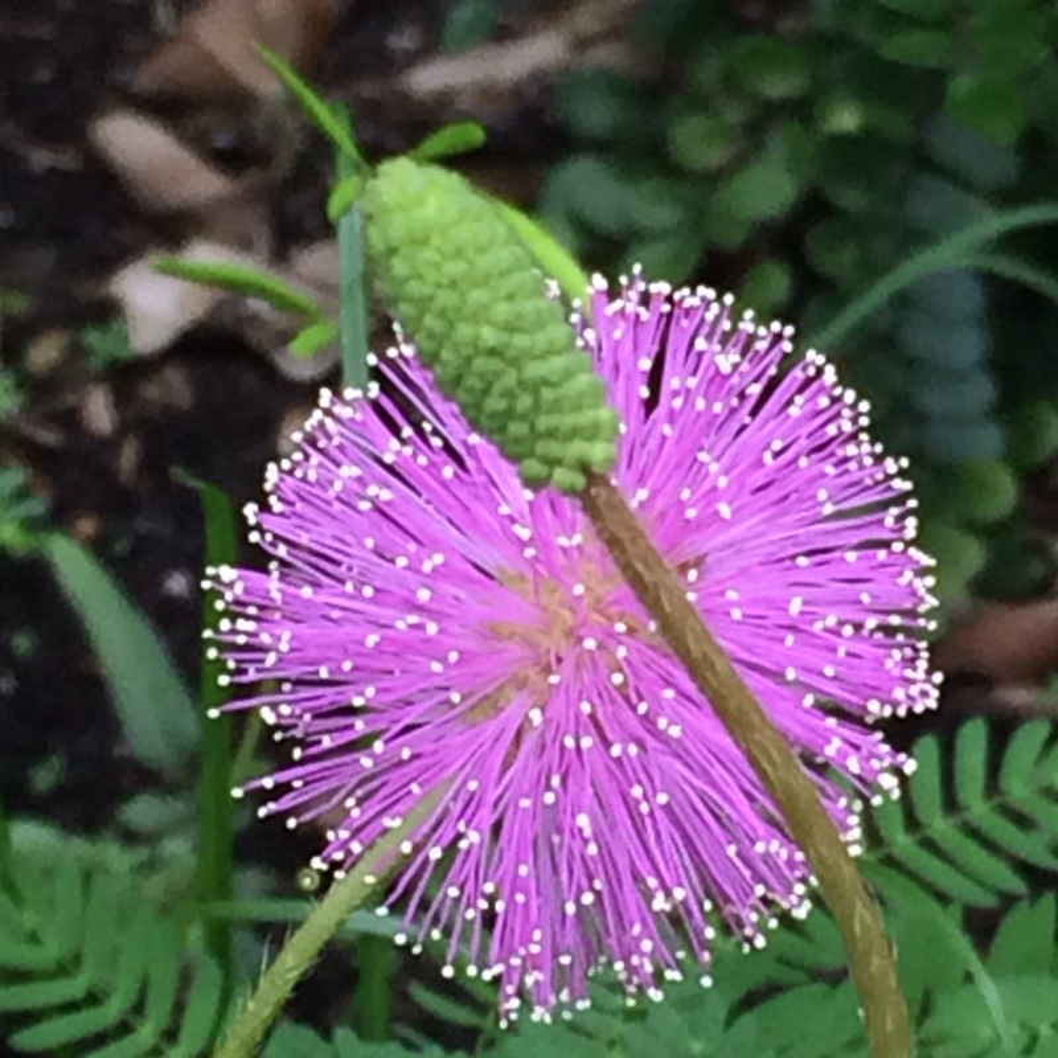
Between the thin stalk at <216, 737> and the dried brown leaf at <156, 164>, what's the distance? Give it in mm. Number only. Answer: 62
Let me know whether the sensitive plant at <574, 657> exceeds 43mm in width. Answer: No
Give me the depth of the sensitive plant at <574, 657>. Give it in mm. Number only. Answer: 97
